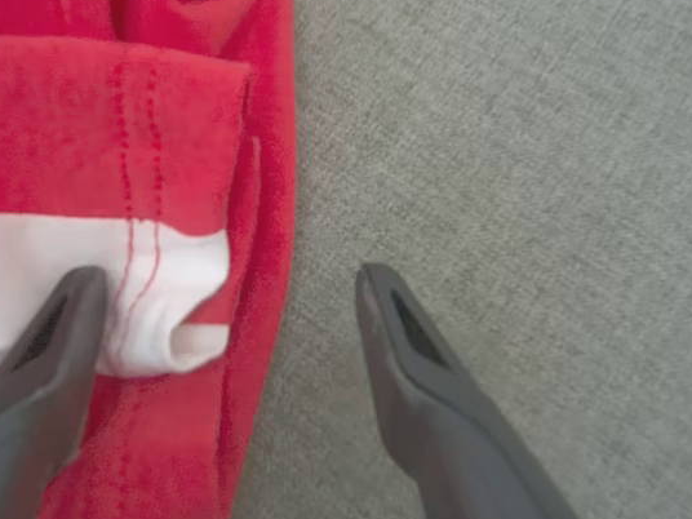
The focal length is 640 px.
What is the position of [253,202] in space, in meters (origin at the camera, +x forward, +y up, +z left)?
(0.112, 0.010, 0.017)

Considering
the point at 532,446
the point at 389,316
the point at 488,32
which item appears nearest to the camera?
the point at 389,316

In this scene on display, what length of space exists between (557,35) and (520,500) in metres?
0.103

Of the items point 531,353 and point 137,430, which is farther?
point 531,353

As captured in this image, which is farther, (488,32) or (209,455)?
(488,32)

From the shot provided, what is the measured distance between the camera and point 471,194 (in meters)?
0.125

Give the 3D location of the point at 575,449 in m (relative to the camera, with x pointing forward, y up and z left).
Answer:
(0.113, -0.031, -0.037)

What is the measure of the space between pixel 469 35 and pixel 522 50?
1.1cm

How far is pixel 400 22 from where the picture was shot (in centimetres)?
13.6

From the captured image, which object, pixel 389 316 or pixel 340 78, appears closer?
pixel 389 316

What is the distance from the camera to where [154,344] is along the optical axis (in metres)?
0.099

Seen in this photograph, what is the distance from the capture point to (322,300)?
0.382 feet

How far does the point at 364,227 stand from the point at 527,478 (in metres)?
0.060

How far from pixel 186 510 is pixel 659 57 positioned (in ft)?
0.417

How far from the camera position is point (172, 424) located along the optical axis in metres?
0.099

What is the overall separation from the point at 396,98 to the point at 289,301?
0.155 feet

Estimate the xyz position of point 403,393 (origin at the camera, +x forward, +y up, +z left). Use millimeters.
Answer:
(82, -17, -7)

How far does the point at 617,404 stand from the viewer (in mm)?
116

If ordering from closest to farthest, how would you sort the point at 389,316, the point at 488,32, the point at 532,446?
the point at 389,316, the point at 532,446, the point at 488,32

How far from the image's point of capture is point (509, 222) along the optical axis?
4.88 inches

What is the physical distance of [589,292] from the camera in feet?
0.398

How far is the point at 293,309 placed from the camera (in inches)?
4.56
